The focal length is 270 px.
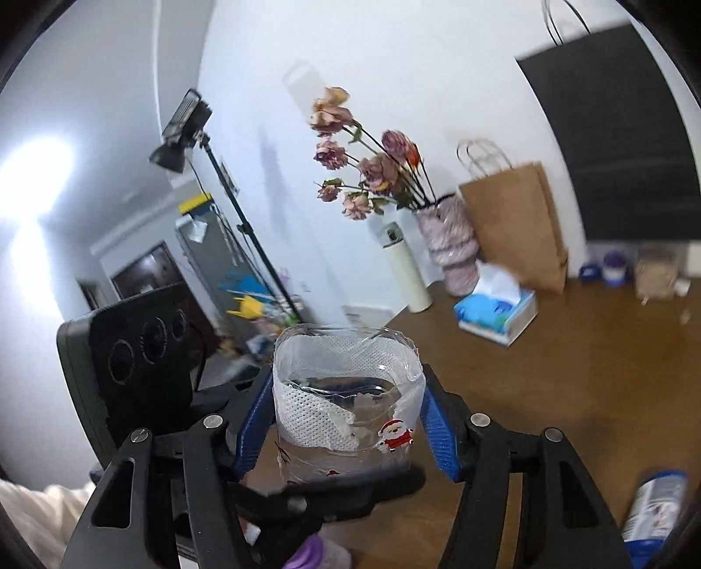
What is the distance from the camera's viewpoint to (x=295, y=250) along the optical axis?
1.578 meters

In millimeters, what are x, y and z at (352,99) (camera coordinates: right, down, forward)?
(20, -582, 637)

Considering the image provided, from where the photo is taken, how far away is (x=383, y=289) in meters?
1.117

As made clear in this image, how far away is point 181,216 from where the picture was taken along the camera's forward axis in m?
2.397

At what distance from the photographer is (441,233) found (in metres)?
0.569

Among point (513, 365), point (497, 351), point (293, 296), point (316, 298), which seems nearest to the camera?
point (513, 365)

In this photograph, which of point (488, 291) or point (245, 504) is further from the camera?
point (488, 291)

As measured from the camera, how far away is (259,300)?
2.371m

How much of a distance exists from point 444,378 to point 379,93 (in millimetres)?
701

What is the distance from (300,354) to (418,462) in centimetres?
29.3

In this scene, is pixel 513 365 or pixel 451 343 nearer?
pixel 513 365

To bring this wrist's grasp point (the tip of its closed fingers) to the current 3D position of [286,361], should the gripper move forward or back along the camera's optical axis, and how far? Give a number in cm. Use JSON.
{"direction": "back", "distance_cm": 2.2}

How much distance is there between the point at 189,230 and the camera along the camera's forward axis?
238.9 cm

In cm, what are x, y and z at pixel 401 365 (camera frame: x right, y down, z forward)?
(2.2, 2.7, 10.3)

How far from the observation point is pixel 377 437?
0.291 feet

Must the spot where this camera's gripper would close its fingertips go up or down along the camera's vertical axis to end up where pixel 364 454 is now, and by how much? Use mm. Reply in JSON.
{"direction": "down", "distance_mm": 23}

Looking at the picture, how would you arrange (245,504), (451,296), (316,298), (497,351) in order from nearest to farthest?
(245,504)
(497,351)
(451,296)
(316,298)

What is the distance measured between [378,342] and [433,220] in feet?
1.717

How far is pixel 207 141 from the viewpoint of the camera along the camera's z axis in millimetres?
803

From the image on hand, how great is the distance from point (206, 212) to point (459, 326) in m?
2.762

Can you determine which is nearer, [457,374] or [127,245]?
[457,374]

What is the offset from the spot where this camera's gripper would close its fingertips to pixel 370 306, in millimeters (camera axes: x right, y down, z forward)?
(117, 8, 1157)

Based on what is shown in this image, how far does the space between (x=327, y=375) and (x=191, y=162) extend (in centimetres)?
356.5

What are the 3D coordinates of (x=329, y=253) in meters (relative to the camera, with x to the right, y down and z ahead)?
(-0.080, -0.212, 1.296)

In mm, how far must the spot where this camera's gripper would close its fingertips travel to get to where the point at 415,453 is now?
272

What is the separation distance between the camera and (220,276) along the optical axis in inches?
101.62

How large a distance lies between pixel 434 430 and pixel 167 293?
0.137m
